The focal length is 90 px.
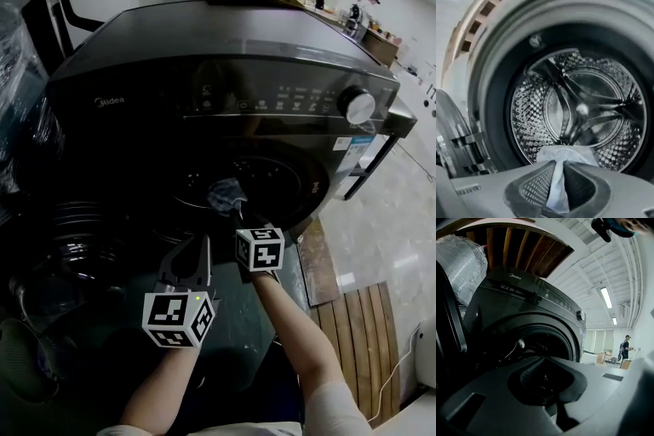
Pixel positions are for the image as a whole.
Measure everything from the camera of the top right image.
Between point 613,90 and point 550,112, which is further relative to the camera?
point 550,112

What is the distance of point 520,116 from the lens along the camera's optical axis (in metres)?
0.448

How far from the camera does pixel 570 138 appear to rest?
21.25 inches

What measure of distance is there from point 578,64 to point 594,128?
0.410 metres

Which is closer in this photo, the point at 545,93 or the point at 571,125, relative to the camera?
the point at 571,125

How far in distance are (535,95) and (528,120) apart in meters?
0.156

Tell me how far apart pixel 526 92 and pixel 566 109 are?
0.860ft

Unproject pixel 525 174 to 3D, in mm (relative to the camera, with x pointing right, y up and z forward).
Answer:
(-19, -58, 65)

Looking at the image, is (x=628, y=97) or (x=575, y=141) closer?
(x=628, y=97)

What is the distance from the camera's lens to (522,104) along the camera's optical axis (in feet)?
1.481

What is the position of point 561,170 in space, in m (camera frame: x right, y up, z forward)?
(0.019, -0.078, 0.091)

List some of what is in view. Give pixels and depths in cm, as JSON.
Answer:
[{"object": "cloth", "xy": [558, 179], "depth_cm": 8.7}, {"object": "steel drum", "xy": [577, 111], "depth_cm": 51.6}]

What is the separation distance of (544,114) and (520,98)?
9.10 inches

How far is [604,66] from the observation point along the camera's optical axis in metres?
0.398

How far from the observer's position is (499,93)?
0.660ft

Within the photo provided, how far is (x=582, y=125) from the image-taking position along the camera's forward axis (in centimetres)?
49.9

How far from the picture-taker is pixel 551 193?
7.9 cm

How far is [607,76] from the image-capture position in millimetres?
410
